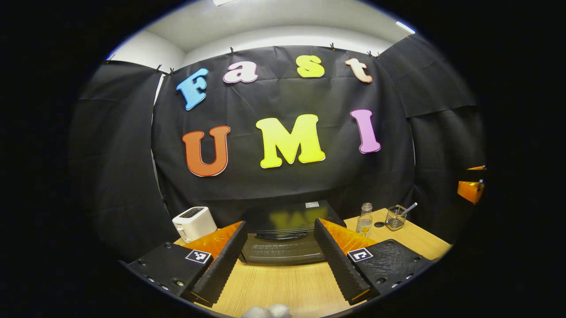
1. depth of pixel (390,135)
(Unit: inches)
Around 26.1 inches.
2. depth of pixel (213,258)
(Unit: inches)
Around 2.6 inches.
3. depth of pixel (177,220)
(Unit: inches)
Around 16.2 inches.
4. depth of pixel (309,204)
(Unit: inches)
Around 18.4 inches.
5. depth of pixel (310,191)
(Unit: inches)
Around 26.0 inches.
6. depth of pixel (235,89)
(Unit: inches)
Around 27.4 inches.
